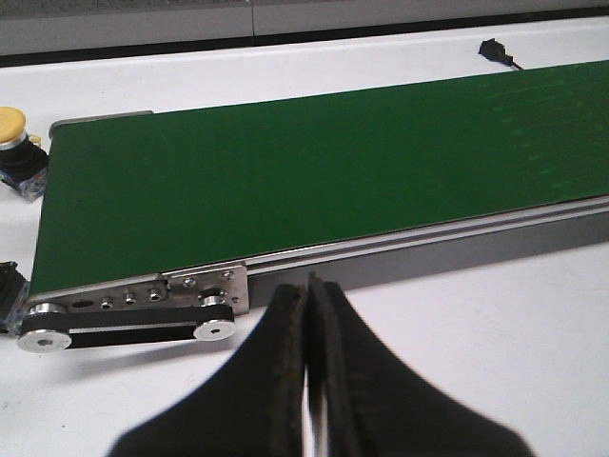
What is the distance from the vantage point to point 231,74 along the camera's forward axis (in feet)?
1.739

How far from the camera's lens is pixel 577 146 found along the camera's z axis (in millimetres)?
374

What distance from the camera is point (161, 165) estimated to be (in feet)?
1.140

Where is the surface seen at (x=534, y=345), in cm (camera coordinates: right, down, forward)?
(16.9, 10.1, 34.6)

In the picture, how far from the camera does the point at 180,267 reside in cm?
29.5

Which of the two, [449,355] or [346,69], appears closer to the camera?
[449,355]

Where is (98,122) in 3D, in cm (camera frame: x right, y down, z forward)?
(-16.4, -6.7, 37.2)

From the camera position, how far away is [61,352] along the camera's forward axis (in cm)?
33.0

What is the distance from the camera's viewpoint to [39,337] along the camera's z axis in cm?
26.8

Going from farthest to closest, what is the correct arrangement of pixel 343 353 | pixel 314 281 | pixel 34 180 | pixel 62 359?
pixel 34 180 → pixel 62 359 → pixel 314 281 → pixel 343 353

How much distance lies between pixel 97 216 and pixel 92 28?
0.302m

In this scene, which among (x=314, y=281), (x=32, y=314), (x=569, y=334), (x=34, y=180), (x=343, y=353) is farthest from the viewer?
(x=34, y=180)

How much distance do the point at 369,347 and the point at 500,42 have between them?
1.966 ft

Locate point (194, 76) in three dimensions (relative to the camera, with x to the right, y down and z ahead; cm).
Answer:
(-12.4, -14.6, 52.5)

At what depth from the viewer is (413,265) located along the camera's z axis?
365 millimetres

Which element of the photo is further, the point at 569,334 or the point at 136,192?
the point at 569,334

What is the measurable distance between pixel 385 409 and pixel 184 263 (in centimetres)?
24.8

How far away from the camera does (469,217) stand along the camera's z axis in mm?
328

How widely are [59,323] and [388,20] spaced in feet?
1.641

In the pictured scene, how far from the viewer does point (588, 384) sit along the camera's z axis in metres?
0.330

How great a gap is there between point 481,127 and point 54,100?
42.2 cm

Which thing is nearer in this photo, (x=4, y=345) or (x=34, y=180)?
(x=4, y=345)

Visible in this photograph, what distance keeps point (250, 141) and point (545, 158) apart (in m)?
0.230
